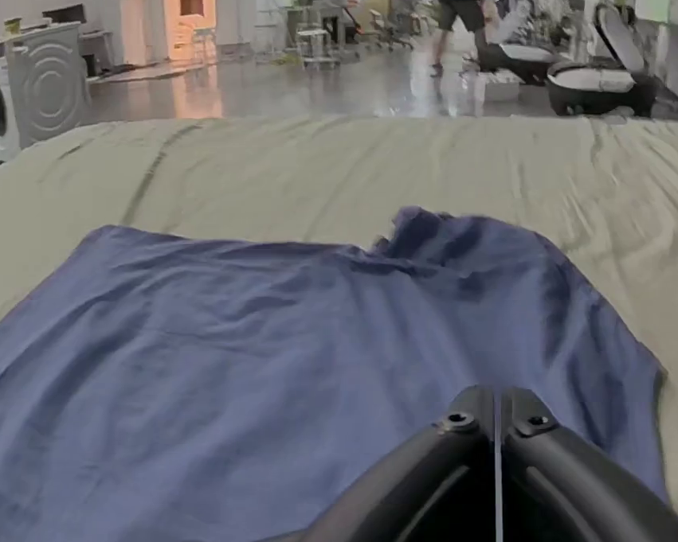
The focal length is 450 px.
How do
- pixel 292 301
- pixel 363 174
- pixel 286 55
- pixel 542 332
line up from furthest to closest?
pixel 286 55, pixel 363 174, pixel 292 301, pixel 542 332

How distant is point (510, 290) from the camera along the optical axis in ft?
1.32

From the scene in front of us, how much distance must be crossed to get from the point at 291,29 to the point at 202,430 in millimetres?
6949

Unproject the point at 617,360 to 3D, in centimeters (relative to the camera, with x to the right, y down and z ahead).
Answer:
(21.3, 7.9, 30.7)

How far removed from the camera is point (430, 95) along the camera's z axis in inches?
138.98

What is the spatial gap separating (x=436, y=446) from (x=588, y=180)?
0.66 metres

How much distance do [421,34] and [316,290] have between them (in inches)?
267.06

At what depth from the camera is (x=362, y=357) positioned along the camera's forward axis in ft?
1.24

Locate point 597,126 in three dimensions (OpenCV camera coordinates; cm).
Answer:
(55.4, -31.6, 83.5)

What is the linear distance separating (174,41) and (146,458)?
809.5 centimetres

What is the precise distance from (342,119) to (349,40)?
5852 mm

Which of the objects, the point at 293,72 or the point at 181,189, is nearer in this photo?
the point at 181,189

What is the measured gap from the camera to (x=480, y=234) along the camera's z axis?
1.513 feet

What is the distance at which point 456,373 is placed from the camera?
0.34m

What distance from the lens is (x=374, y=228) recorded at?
55.8 cm

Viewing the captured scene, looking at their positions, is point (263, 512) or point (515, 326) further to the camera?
point (515, 326)

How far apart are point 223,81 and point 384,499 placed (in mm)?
5609

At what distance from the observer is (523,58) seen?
3316 mm

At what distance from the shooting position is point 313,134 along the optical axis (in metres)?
0.94

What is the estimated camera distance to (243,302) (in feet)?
1.51

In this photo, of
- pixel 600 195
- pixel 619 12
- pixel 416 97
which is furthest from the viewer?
pixel 416 97

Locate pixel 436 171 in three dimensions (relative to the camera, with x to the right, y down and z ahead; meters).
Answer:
(0.152, -0.158, 0.694)

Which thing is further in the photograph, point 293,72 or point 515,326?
point 293,72
